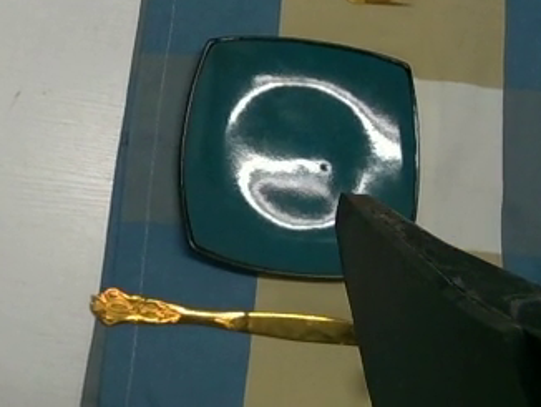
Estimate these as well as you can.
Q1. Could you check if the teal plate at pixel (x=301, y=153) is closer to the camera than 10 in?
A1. Nope

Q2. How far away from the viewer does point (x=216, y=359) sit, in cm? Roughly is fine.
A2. 49

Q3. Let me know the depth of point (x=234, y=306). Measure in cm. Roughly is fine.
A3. 50

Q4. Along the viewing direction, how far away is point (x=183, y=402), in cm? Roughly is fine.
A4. 48

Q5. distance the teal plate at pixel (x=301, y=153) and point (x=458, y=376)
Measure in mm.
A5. 417

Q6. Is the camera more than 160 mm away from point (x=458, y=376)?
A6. Nope

